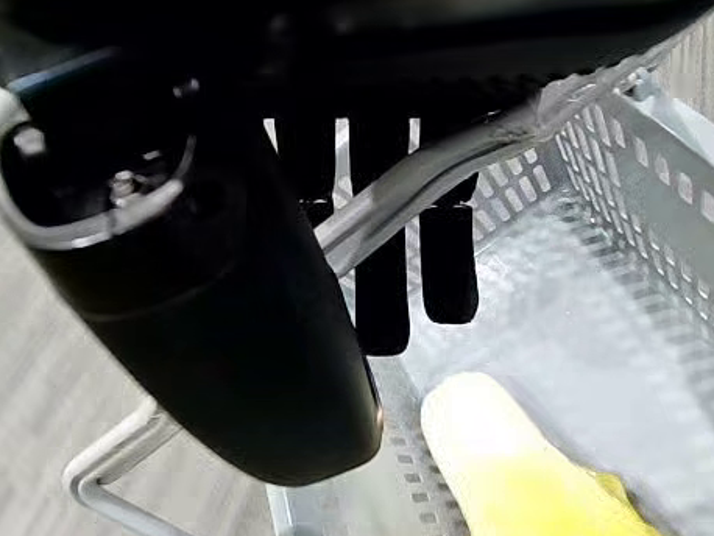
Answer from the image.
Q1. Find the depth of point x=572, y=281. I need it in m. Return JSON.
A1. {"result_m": 0.379}

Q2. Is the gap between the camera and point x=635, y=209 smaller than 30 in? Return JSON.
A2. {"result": true}

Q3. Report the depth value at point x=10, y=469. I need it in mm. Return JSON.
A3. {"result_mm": 999}

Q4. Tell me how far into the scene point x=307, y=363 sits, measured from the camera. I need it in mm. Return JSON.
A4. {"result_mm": 69}

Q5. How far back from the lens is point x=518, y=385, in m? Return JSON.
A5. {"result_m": 0.377}

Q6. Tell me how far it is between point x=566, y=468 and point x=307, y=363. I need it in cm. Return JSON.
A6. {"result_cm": 29.1}

